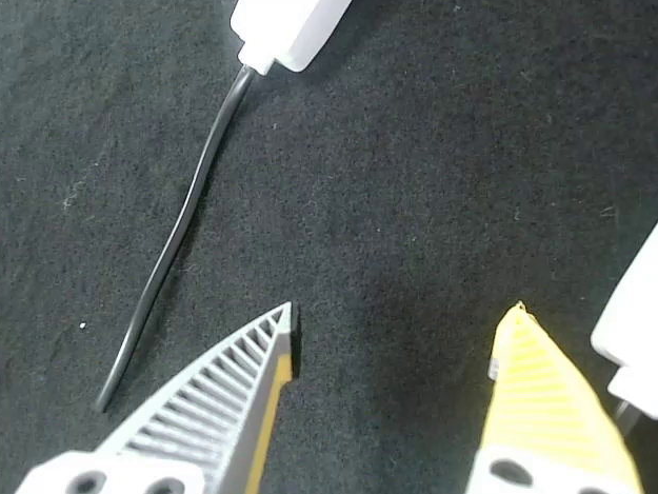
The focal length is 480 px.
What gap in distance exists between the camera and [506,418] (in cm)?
9.5

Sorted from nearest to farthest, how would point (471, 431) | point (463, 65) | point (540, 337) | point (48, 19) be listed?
point (540, 337)
point (471, 431)
point (463, 65)
point (48, 19)

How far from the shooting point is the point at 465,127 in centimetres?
15.6

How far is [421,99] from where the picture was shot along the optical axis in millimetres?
162

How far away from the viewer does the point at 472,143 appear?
155mm

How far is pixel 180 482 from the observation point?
73mm

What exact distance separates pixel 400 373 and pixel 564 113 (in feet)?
0.308

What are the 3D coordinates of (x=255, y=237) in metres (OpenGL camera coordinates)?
(-0.026, 0.003, -0.170)

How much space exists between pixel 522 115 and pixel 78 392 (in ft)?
0.604

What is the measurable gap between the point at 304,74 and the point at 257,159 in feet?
0.119

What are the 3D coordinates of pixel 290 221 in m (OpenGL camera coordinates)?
(-0.014, 0.009, -0.168)

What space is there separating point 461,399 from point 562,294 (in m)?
0.042

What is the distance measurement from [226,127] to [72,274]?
0.086 metres

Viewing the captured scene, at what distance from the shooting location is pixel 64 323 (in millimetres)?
187

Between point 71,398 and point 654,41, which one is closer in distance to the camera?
point 654,41

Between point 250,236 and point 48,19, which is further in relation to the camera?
point 48,19

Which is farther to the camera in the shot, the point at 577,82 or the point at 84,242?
the point at 84,242

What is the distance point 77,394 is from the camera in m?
0.179

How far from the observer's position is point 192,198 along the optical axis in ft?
0.585

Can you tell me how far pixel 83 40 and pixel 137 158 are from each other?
70 millimetres

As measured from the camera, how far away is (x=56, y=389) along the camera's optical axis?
0.599ft

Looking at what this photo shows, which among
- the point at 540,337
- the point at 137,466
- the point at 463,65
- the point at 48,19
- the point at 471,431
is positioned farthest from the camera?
the point at 48,19

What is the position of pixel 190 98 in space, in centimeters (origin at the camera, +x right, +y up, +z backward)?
(-5.6, 6.0, -19.1)
